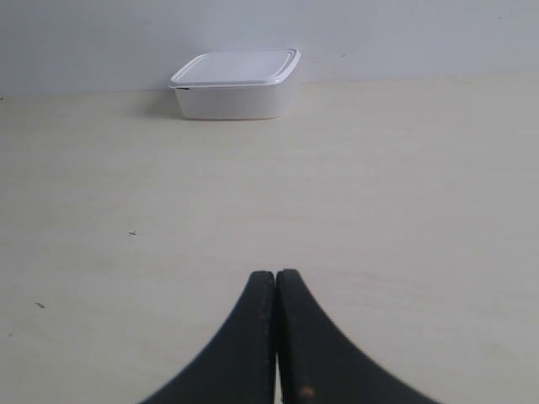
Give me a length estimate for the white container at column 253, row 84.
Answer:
19.3 centimetres.
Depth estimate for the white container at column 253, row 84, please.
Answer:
58.6 centimetres.
